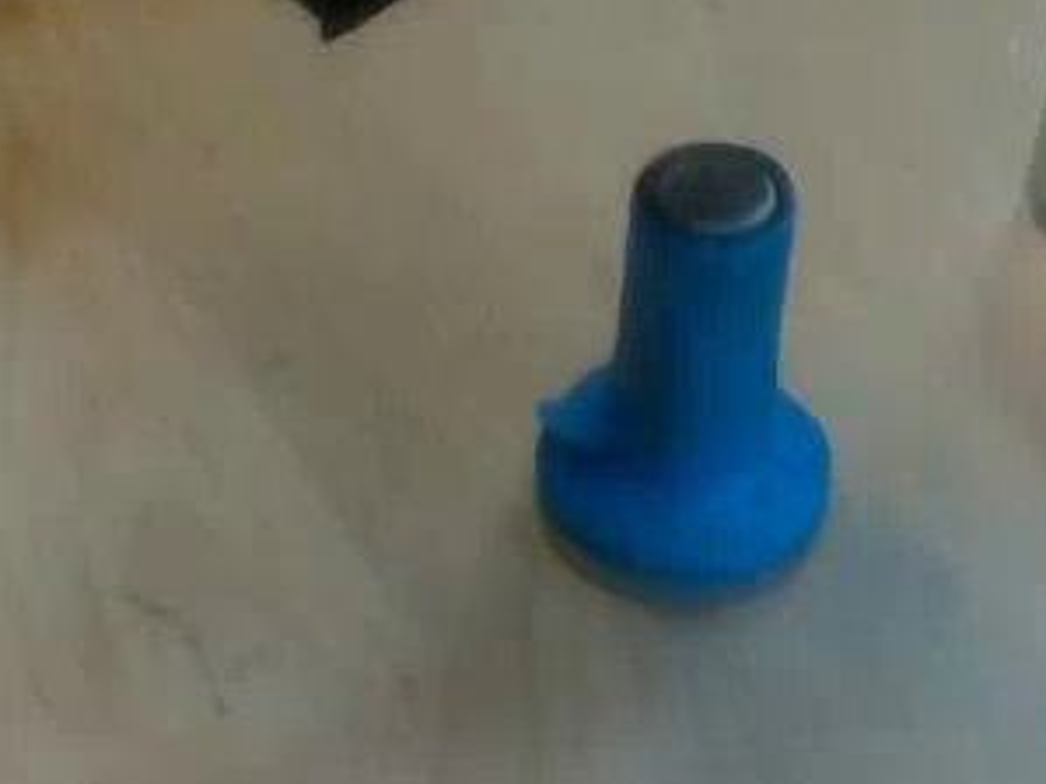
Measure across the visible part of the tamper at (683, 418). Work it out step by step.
True size ≈ 7.6 cm
Opposite edges: (683, 145), (683, 603)
Apparent size = 603 - 145 = 458 px
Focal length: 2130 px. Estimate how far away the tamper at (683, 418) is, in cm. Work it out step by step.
Depth = focal length × true size / apparent size = 2130 × 7.6 / 458 = 35.3 cm
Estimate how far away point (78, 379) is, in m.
0.38
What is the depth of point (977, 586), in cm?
36.3
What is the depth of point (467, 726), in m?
0.34
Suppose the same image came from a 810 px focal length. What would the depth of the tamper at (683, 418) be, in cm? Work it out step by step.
Depth = focal length × true size / apparent size = 810 × 7.6 / 458 = 13.4 cm
